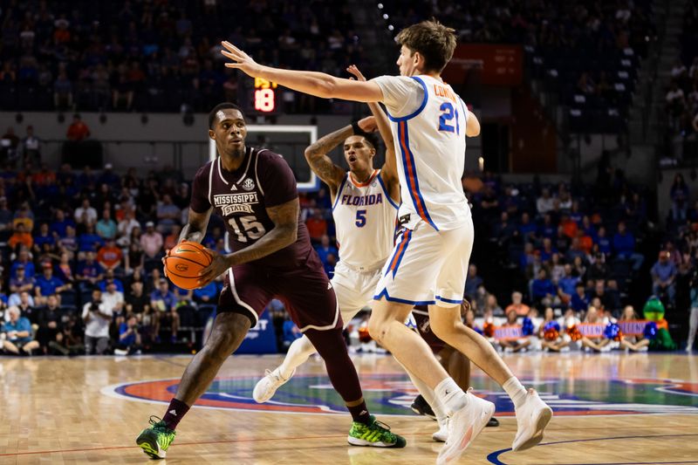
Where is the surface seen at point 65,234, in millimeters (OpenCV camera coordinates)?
(-5691, 35, 19203)

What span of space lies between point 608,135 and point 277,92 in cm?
1357

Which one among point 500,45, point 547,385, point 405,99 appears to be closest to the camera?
point 405,99

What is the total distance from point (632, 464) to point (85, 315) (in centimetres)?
1323

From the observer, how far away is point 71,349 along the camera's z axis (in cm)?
1672

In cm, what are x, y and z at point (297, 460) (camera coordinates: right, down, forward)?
(-30, 131, 548)

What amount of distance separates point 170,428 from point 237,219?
1.39 meters

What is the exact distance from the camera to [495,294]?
70.0 ft

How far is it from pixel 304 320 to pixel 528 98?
24006 millimetres

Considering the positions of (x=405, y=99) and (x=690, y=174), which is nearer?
(x=405, y=99)

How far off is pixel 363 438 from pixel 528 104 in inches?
954

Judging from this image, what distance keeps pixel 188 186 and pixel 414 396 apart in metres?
13.5

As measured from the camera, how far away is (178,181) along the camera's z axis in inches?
874

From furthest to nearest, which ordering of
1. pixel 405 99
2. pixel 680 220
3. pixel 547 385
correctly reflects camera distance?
pixel 680 220
pixel 547 385
pixel 405 99

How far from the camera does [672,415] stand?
296 inches

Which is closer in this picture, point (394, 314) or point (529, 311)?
point (394, 314)

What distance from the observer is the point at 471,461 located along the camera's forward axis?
5316 millimetres

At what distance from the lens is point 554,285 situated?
20125 mm

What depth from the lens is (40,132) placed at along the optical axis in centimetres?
2309

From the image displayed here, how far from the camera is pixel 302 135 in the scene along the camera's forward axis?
77.5 ft

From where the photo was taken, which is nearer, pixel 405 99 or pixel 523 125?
pixel 405 99

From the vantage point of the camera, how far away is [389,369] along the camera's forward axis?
1316 cm

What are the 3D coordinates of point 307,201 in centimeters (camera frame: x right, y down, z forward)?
(-93, -68, 2138)
